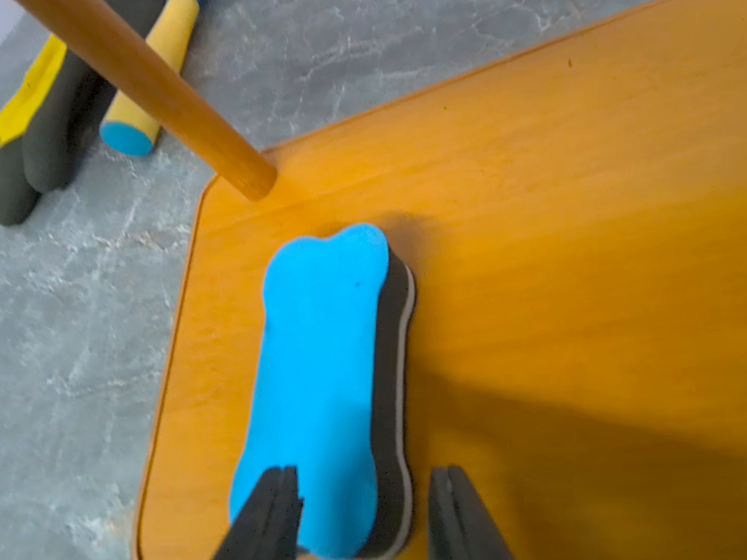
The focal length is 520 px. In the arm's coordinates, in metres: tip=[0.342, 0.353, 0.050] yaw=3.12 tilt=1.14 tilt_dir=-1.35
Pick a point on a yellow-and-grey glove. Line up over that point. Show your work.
Yellow-and-grey glove: pixel (64, 81)
Going straight down, the gripper lands at: (375, 507)
Offset right in the image: about -0.187 m
Offset up in the image: about 0.204 m
Image right, in the arm's axes = (cos(yaw), sin(yaw)) = (cos(3.12), sin(3.12)) = (-1.000, 0.022)
Image up, in the arm's axes = (-sin(yaw), cos(yaw)) = (-0.022, -1.000)
Move = offset right * image right + offset up * image up = -0.187 * (-1.000, 0.022) + 0.204 * (-0.022, -1.000) = (0.183, -0.208) m
New position = tip + move = (0.342, 0.353) + (0.183, -0.208) = (0.525, 0.145) m
Length of the move = sqrt(0.183^2 + (-0.208)^2) = 0.277 m
Lined up before the move (within 0.02 m)? 0.277 >= 0.02, so no
